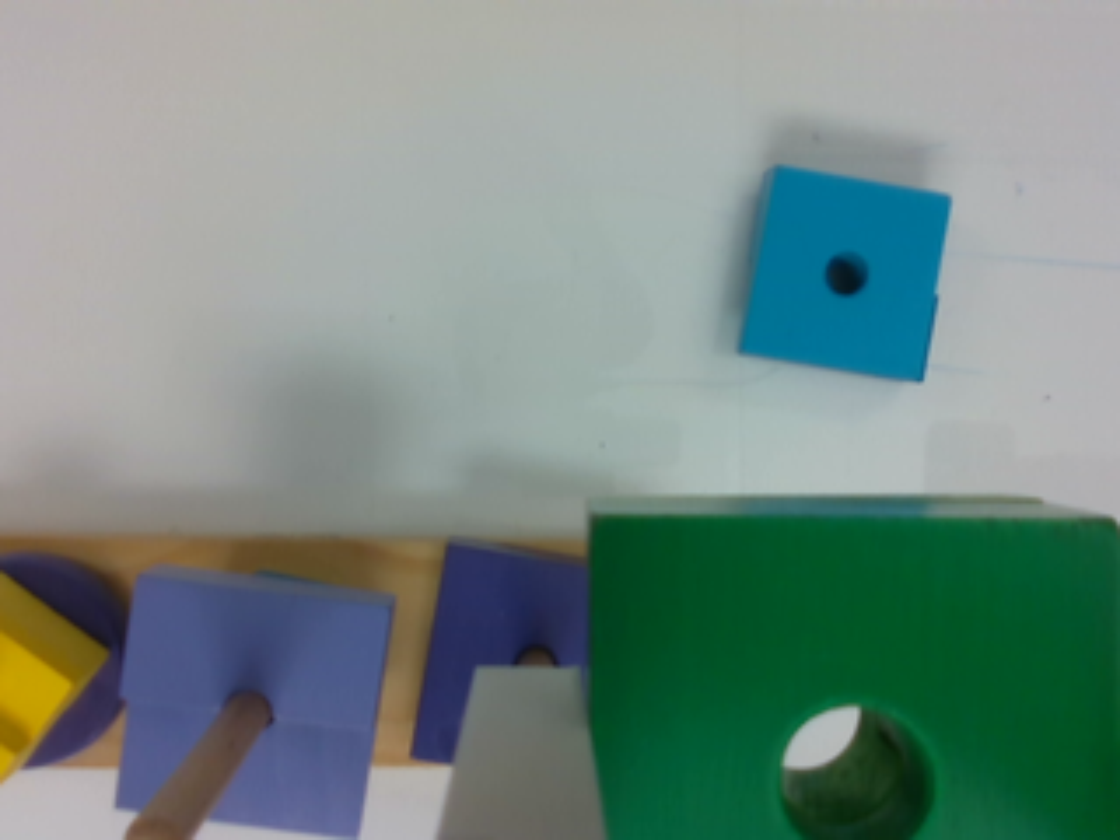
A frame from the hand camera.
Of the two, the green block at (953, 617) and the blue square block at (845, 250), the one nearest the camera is the green block.
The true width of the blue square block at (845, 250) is 6.9 cm.
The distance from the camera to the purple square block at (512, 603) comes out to 38.3 cm.
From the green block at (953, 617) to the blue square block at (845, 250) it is 31.0 cm.
